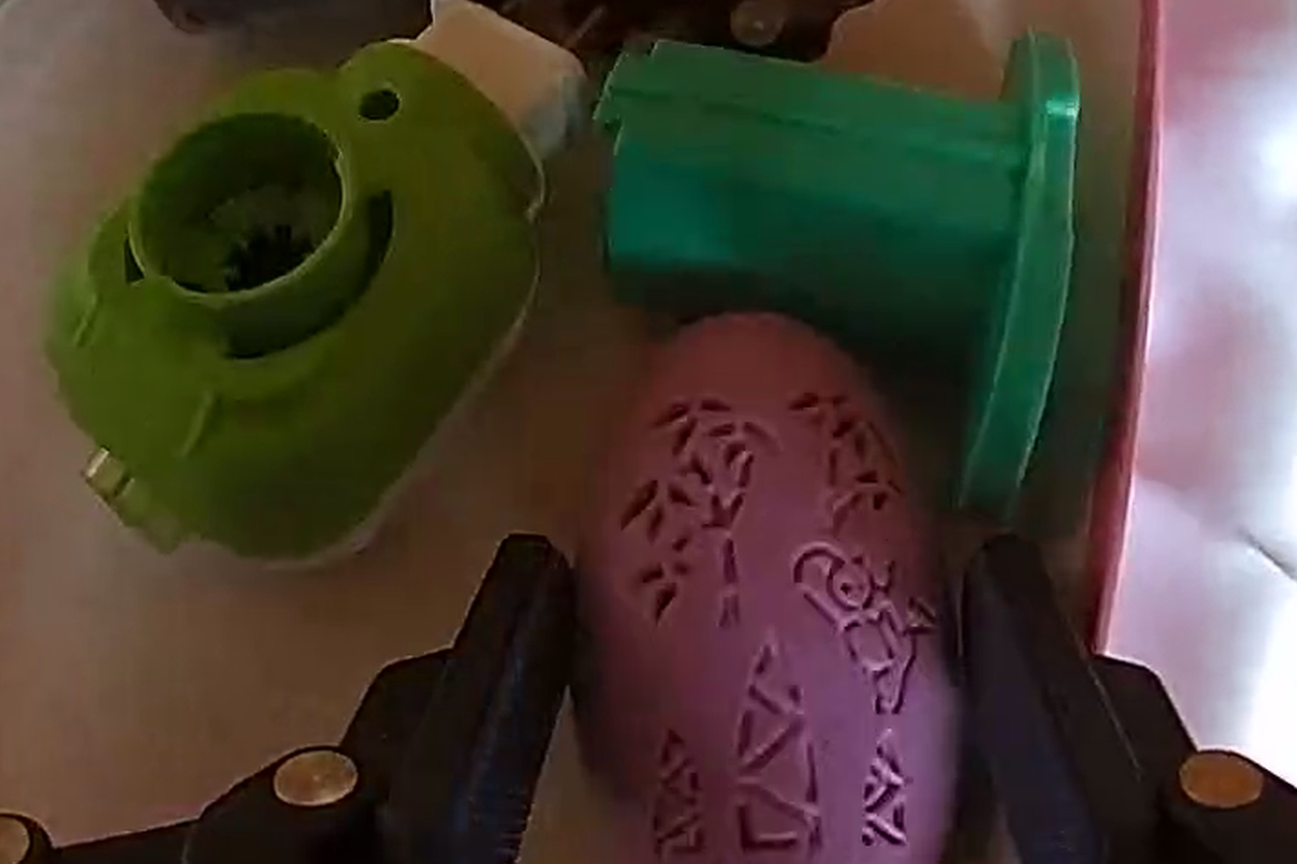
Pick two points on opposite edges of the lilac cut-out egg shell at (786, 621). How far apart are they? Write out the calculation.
Actual size ≈ 3.7 cm
Endpoints: (586, 628), (944, 617)
Size in pixels = sqrt((944 - 586)^2 + (628 - 617)^2) = 358 px
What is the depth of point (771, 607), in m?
0.107
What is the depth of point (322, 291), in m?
0.114
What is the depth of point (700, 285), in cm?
13.9
